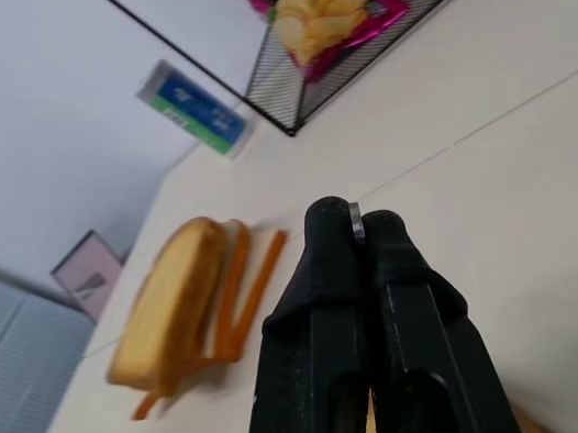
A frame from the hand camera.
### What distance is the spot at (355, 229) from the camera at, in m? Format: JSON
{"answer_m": 0.086}

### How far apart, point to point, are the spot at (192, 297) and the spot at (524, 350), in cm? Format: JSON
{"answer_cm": 22.9}

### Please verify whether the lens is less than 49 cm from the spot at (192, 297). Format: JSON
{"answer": true}

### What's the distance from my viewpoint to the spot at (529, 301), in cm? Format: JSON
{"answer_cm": 15.8}

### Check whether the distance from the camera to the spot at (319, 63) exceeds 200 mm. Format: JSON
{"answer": true}

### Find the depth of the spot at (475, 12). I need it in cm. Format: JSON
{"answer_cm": 29.5}

